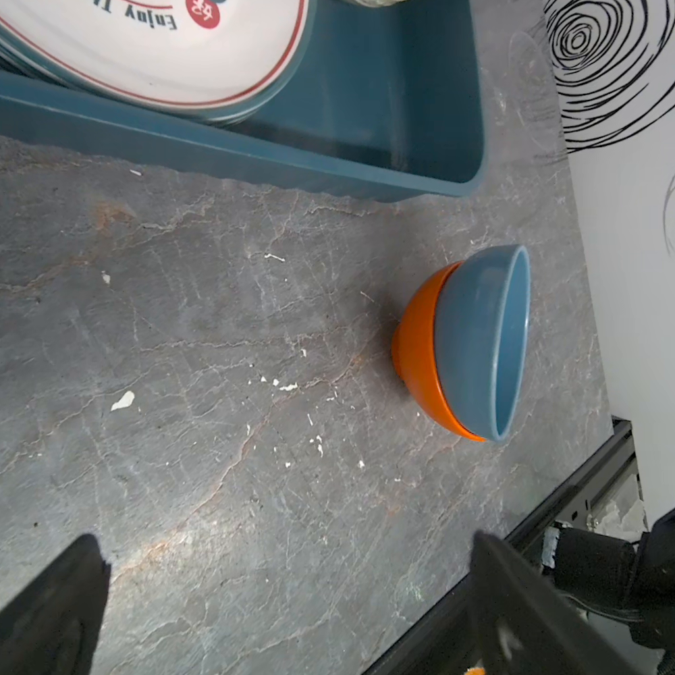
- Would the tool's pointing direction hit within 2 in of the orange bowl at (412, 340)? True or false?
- false
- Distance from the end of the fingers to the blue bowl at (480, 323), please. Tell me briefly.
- My estimate: 7.6 in.
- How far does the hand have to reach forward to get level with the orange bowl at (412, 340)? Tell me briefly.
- Around 7.4 in to go.
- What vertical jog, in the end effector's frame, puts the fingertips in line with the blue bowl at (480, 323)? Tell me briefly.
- It's 1.5 in down.
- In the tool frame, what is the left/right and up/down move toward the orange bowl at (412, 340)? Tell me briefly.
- Shift 3.2 in to the right and 2.7 in down.
